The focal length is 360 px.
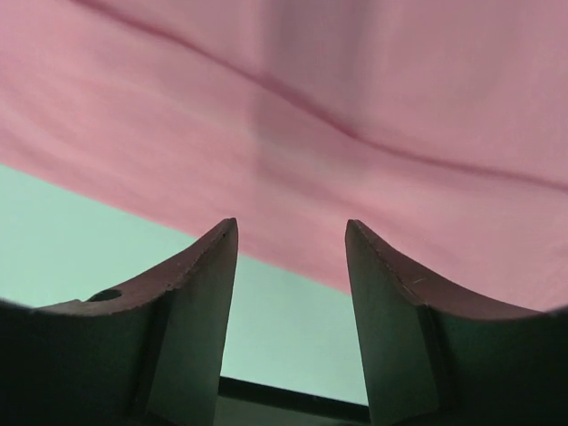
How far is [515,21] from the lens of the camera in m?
0.145

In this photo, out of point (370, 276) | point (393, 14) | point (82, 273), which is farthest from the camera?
point (82, 273)

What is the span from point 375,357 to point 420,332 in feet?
0.129

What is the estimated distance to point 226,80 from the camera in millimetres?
174

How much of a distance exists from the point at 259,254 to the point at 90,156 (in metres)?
0.119

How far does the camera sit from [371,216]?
0.682 feet

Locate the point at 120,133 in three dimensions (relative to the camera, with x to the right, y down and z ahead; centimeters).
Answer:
(-9.1, -4.4, 19.8)

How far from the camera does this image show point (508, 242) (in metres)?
0.206

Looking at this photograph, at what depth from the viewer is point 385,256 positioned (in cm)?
9.9

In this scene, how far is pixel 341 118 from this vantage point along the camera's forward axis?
0.177 metres

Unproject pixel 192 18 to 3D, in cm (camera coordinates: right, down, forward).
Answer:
(-4.1, -8.8, 16.0)

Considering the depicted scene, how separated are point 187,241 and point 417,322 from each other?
19.4 cm

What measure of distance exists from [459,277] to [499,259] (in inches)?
1.03

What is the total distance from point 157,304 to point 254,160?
0.138 meters

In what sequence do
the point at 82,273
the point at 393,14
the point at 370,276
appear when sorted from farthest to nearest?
the point at 82,273 → the point at 393,14 → the point at 370,276

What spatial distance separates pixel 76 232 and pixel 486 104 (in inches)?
10.37

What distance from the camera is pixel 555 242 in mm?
202

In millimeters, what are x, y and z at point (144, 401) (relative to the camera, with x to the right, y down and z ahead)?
(-25, 34, 63)

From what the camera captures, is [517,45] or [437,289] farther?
[517,45]

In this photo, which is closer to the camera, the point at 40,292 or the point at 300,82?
the point at 300,82

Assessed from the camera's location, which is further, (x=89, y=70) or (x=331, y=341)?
(x=331, y=341)

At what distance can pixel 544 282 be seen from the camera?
219 millimetres

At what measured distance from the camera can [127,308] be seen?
0.185 feet
